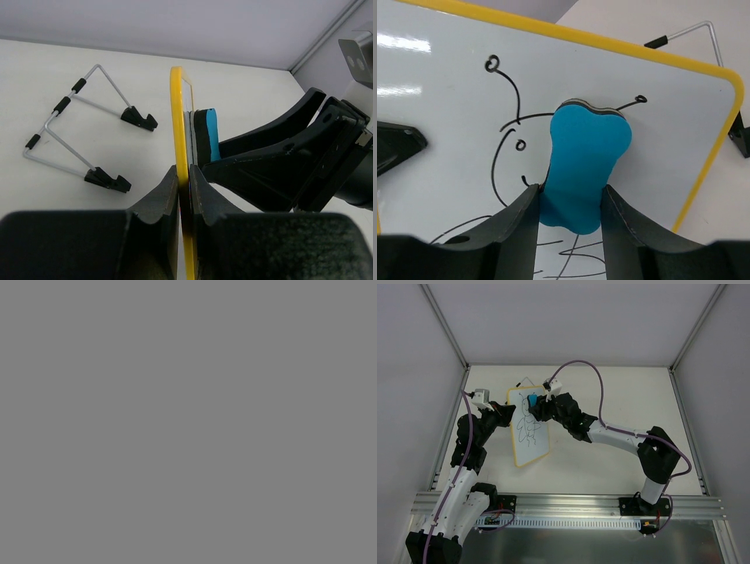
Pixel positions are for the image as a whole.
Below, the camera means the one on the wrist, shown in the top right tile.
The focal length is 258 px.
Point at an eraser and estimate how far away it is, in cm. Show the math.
Pixel: (584, 162)
Endpoints: (563, 227), (597, 108)
Size in the image = √((597 - 563)² + (227 - 108)²) = 124 px
True size ≈ 6.8 cm
Distance from the camera = focal length × true size / size in the image = 258 × 6.8 / 124 = 14.1 cm
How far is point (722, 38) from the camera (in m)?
0.399
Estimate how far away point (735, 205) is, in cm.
29.5
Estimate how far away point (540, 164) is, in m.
0.150
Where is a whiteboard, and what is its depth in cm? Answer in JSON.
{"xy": [432, 99], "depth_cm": 12.4}
